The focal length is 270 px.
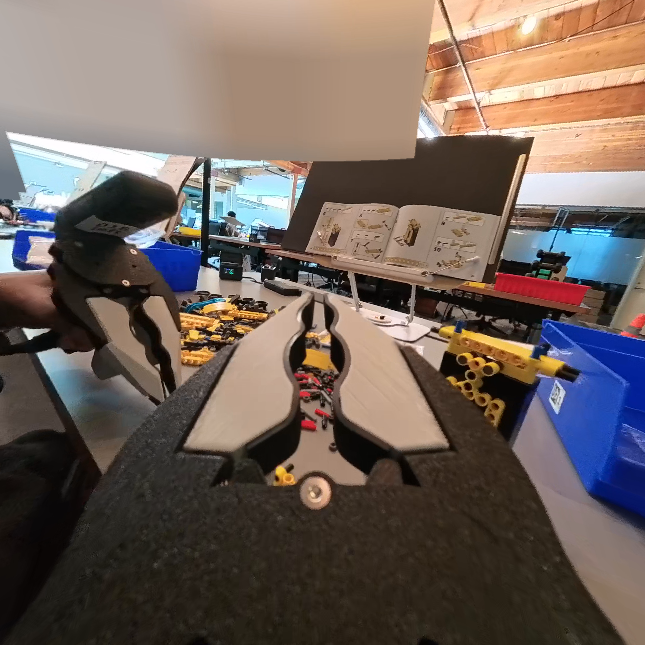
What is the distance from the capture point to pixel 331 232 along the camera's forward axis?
618mm

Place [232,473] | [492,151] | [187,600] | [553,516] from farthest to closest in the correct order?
[492,151], [553,516], [232,473], [187,600]

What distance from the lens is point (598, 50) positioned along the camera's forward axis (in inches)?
115.53

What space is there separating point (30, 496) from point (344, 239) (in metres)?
0.570

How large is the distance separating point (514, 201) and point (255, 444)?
0.603 meters

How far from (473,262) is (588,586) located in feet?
1.424

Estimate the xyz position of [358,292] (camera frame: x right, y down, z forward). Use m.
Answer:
(0.350, -0.294, 2.644)

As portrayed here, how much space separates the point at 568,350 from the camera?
31.3cm

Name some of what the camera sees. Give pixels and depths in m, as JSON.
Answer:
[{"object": "blue bin", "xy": [593, 419], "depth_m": 0.235}, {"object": "open instruction booklet", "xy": [401, 237], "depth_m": 0.535}]

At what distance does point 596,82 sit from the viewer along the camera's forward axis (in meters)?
3.623

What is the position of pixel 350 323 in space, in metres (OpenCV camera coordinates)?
(0.011, 0.000, 0.110)

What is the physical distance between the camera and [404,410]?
73 millimetres

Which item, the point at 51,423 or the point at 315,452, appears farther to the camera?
the point at 51,423

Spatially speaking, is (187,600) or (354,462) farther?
(354,462)

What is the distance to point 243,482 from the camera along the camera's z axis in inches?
2.25

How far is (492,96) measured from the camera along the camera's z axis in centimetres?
418.0

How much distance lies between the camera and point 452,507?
2.00 inches

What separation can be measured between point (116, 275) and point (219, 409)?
0.232m
